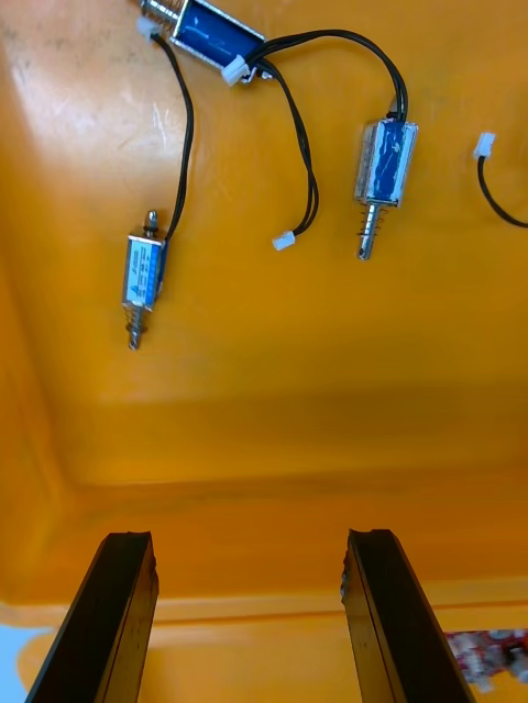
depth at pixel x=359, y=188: 6.7 in
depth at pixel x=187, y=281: 7.5 in
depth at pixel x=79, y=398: 8.5 in
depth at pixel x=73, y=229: 7.1 in
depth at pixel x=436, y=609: 7.5 in
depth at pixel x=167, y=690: 12.6 in
